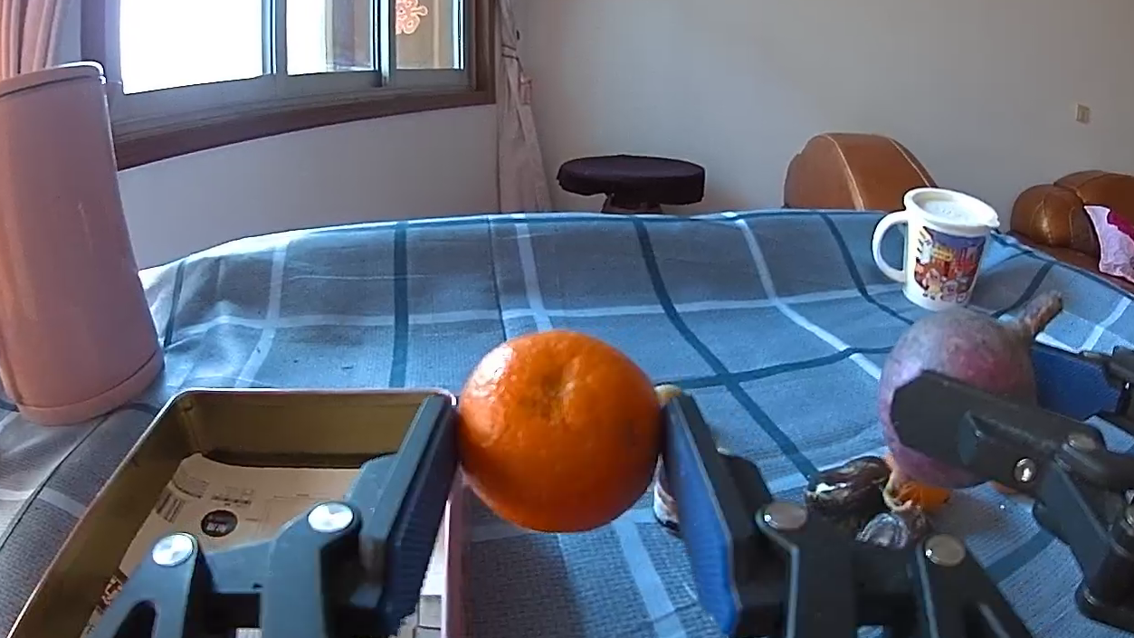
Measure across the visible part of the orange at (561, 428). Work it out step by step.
True size ≈ 4.4 cm
Opposite edges: (561, 330), (561, 533)
Apparent size = 533 - 330 = 203 px
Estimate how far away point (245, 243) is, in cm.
43.6
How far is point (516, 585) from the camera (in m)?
0.193
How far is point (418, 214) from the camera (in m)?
1.999
